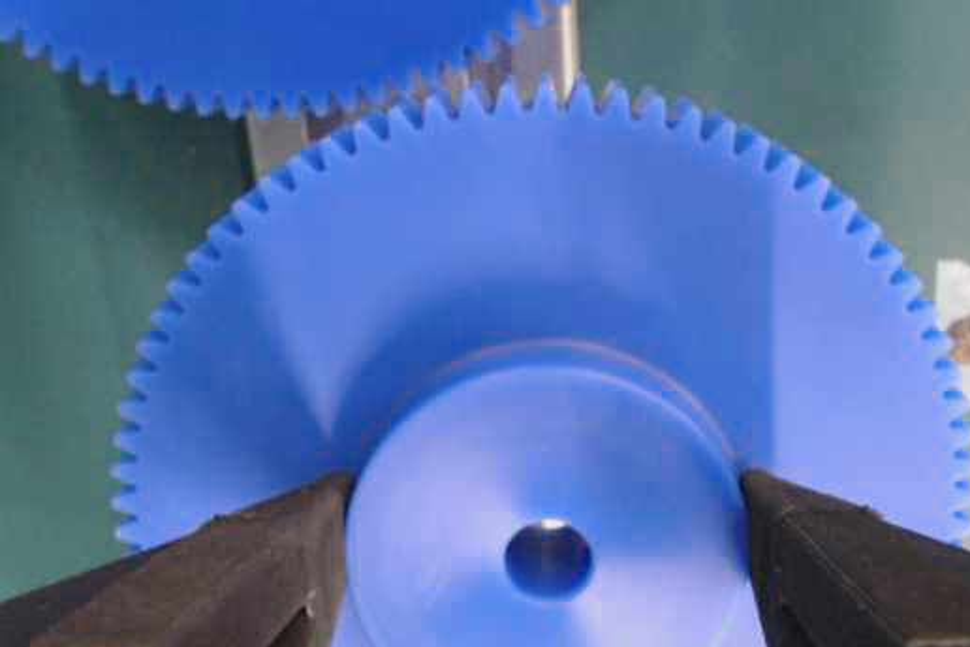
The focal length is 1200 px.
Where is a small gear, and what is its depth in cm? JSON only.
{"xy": [235, 57], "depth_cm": 19.7}
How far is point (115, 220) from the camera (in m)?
0.255
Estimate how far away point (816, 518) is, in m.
0.134
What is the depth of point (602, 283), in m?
0.159
